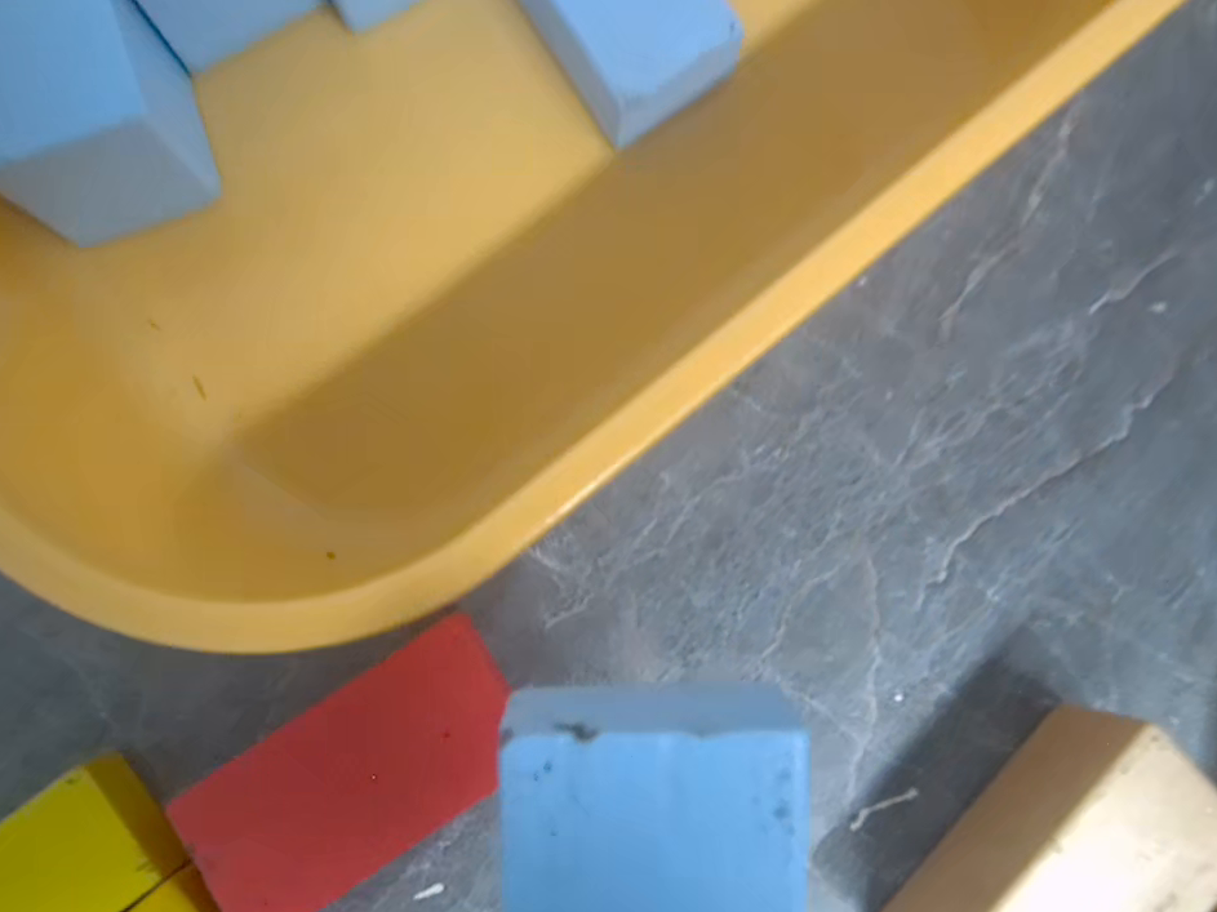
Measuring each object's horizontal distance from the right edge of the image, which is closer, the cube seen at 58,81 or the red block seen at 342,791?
the red block

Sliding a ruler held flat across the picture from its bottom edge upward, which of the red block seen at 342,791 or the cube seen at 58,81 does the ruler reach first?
the red block

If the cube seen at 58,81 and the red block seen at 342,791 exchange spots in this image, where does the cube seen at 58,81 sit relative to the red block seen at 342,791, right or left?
right

